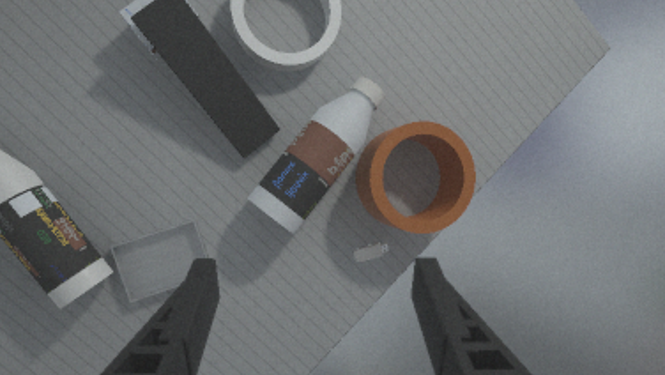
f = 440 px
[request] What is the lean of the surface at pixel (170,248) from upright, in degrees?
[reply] 90°.
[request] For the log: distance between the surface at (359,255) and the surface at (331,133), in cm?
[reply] 12.4 cm.
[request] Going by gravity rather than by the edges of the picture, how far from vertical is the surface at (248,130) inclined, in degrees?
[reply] 74°.
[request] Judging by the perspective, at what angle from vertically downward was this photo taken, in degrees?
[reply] 12°.
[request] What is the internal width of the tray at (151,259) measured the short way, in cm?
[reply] 4.8 cm.
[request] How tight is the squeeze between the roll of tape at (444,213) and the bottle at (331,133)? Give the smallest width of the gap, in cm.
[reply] 0.8 cm.
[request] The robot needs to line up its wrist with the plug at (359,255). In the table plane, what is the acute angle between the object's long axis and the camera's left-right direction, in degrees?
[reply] 13°.
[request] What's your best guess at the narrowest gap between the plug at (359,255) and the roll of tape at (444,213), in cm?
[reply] 1.7 cm.
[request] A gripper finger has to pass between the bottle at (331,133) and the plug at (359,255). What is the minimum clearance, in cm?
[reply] 6.2 cm.
